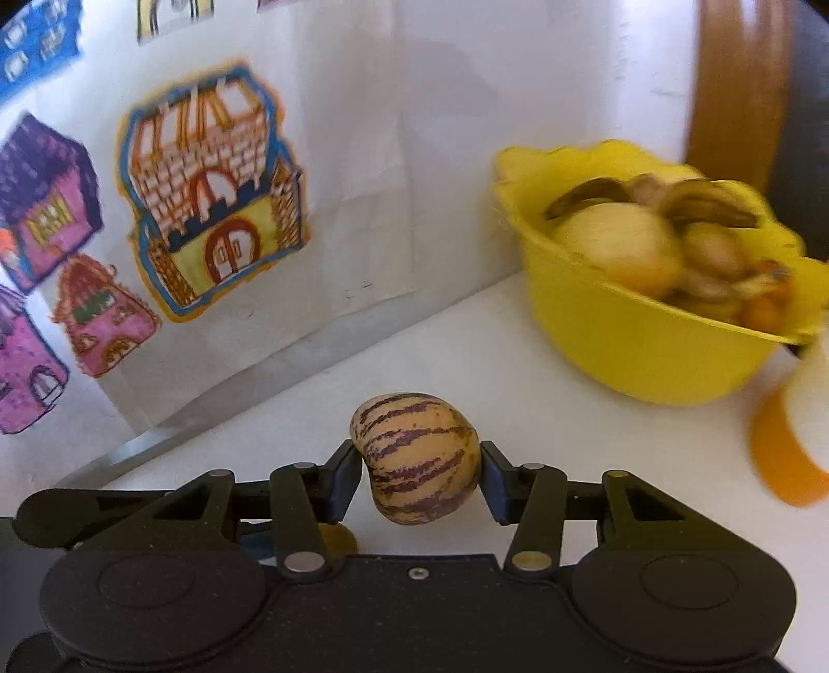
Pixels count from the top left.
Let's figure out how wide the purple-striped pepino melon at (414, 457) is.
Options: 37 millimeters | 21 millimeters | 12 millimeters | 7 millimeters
37 millimeters
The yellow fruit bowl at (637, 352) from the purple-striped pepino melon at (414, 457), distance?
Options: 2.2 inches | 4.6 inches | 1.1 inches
4.6 inches
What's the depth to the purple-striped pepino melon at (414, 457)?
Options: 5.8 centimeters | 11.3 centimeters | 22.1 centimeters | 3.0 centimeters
11.3 centimeters
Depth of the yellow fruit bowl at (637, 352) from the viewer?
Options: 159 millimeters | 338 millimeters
159 millimeters
